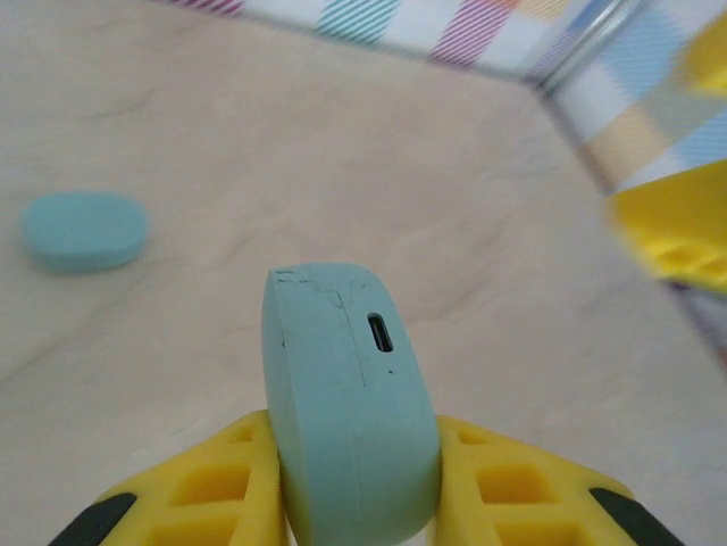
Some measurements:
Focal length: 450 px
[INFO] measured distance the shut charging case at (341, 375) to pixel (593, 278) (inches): 19.6
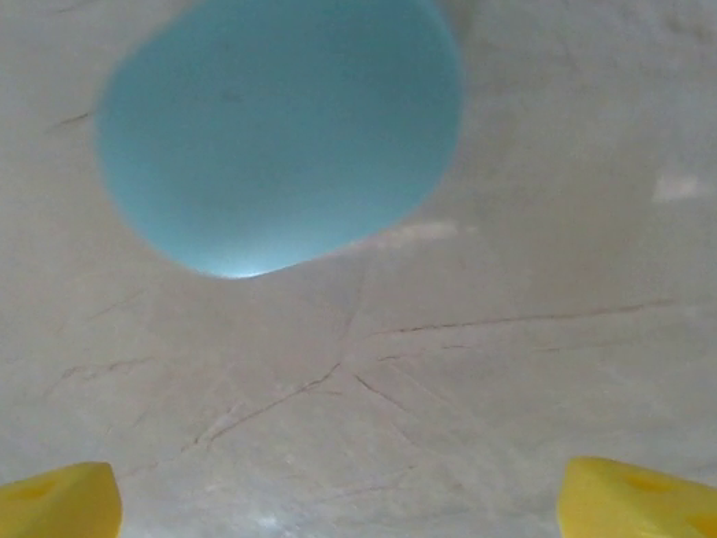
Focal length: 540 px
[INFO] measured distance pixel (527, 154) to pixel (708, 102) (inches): 1.1
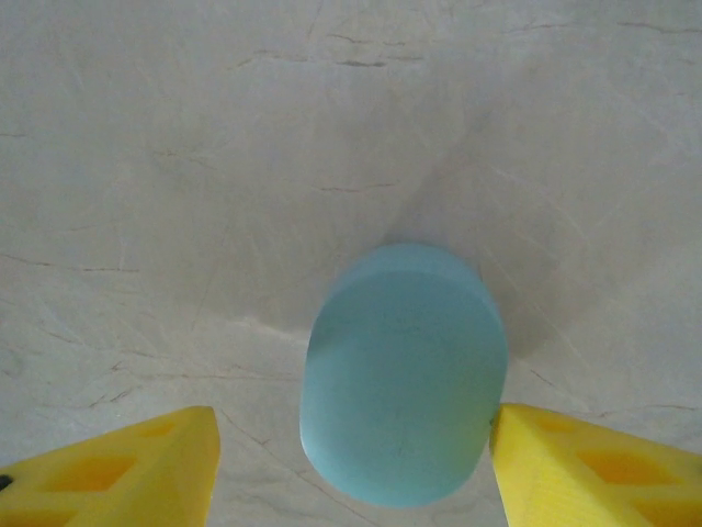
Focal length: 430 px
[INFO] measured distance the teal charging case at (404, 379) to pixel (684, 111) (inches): 3.0
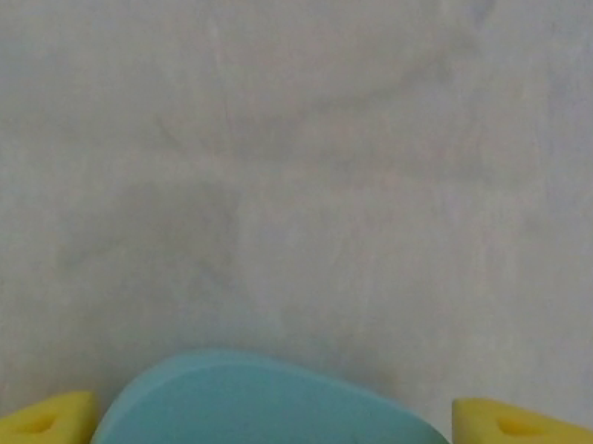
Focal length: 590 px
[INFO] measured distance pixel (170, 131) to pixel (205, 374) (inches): 1.8
